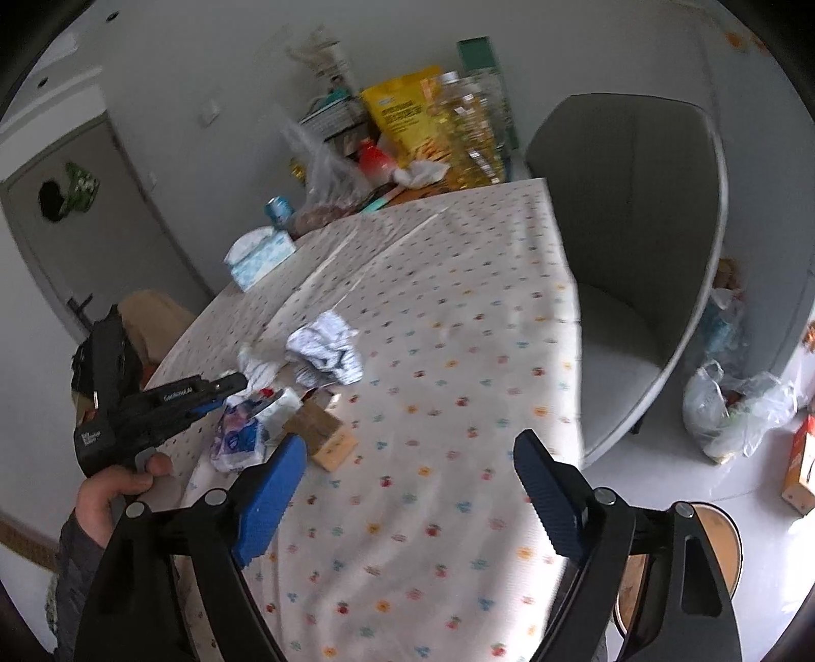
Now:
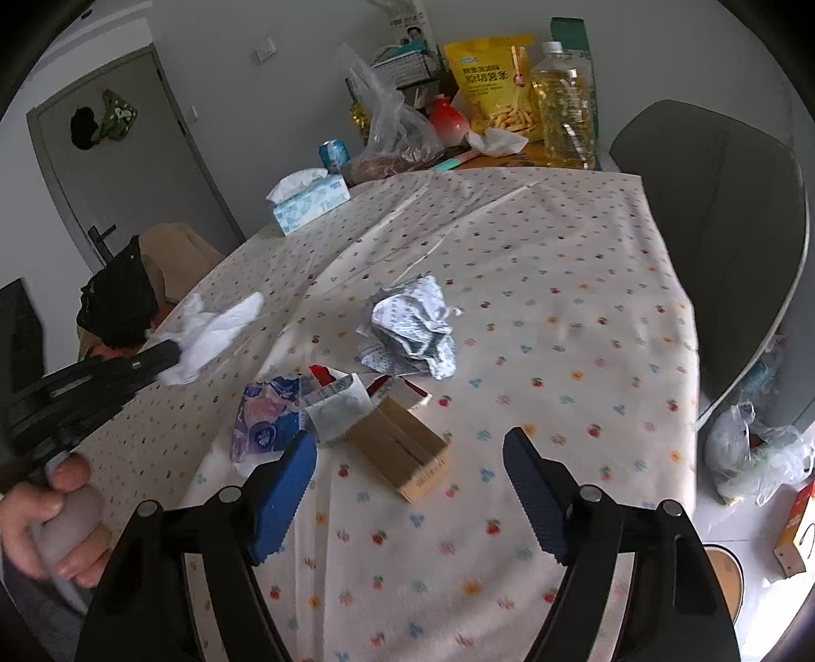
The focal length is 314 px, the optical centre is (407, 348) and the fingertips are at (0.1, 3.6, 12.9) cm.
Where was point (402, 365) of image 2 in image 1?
[324, 379]
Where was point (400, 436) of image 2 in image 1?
[315, 424]
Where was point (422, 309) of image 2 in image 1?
[323, 335]
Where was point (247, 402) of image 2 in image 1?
[225, 417]
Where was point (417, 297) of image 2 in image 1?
[316, 327]
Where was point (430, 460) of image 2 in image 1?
[332, 435]
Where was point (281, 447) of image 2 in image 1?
[245, 448]
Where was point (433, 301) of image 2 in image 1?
[333, 327]
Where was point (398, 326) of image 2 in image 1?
[305, 349]
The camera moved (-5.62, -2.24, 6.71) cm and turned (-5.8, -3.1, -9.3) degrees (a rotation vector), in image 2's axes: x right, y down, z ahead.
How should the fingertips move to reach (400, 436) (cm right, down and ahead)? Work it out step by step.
In image 1: (315, 424)
Lens distortion: too large to triangulate
Depth by eye ≈ 14.7 cm
Right of the camera = (x - centre x) * depth / focal length = (400 - 407) * 14.7 / 314 = -0.3 cm
Down from the camera = (y - centre y) * depth / focal length = (436 - 348) * 14.7 / 314 = 4.1 cm
From the fingertips = (right, down, depth) - fingertips = (-0.3, 4.1, 14.7) - (0.1, 3.6, 12.9) = (-0.4, 0.5, 1.8) cm
Would closing now pinch that exact spot? no
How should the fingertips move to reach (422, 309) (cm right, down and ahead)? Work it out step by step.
In image 1: (323, 335)
Lens distortion: small
With the camera's turn undone = (323, 335) rotated by (5.8, 3.1, 9.3) degrees = (346, 291)
Parallax in x = 346 - 422 = -76 px
Pixels from centre = 346 - 407 = -61 px
Depth = (focal length * move right - pixels from centre * move ahead) / parallax = (314 * (-5.62) - (-61) * 6.71) / (-76) = (-1764.68 - (-409.31)) / (-76) = -1355.37 / (-76) = 17.8 cm
Right of the camera = (x - centre x) * depth / focal length = (422 - 407) * 17.8 / 314 = 0.9 cm
Down from the camera = (y - centre y) * depth / focal length = (309 - 348) * 17.8 / 314 = -2.2 cm
From the fingertips = (right, down, depth) - fingertips = (0.9, -2.2, 17.8) - (0.1, 3.6, 12.9) = (0.8, -5.8, 4.9) cm
Would closing now pinch that exact spot? no
